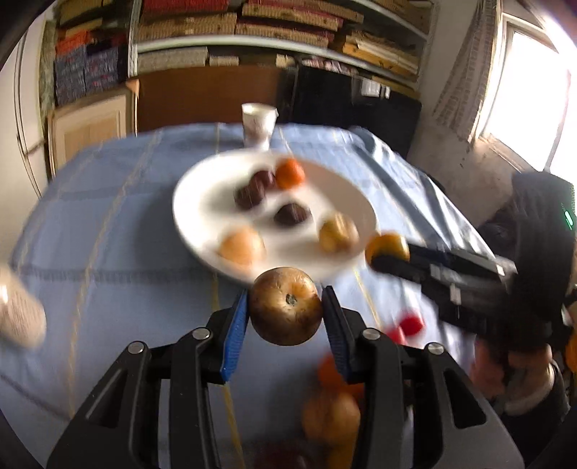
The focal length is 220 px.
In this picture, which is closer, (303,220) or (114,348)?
(114,348)

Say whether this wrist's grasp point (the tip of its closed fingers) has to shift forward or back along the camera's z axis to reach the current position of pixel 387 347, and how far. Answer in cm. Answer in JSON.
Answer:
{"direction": "back", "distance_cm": 6.6}

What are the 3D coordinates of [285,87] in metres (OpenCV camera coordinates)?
(-0.001, -0.839, 1.033)

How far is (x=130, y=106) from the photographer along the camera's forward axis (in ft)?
2.565

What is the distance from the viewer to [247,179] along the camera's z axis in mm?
329

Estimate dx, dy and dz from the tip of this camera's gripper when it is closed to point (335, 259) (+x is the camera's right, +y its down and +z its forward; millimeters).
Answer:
(55, -11, 106)

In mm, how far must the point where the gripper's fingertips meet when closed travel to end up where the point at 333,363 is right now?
68

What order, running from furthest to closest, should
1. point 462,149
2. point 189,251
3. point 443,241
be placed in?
point 462,149 → point 443,241 → point 189,251

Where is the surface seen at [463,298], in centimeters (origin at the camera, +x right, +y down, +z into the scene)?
(9.5, 3.3, 8.7)

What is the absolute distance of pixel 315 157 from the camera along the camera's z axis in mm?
453

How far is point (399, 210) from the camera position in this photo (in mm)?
364

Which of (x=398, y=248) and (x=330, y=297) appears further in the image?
(x=398, y=248)

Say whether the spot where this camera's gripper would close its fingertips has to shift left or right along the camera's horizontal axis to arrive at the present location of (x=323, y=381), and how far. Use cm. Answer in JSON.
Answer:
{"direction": "right", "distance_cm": 2.8}

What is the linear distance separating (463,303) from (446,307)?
0.011m

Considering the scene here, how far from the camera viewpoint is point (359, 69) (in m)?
1.116

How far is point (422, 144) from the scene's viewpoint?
1.339m

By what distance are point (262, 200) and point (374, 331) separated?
0.726 ft

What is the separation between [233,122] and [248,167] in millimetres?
953

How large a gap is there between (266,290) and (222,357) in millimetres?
48

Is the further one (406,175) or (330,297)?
(406,175)

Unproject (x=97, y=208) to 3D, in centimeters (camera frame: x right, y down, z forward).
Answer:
(-28.2, -4.4, 24.3)

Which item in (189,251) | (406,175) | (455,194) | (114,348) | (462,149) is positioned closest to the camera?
(114,348)

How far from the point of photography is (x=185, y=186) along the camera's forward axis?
0.253 m

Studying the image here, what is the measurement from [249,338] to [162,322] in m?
0.080

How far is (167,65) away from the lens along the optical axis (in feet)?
2.593

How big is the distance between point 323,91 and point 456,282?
1241 mm

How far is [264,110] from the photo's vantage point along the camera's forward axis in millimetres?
415
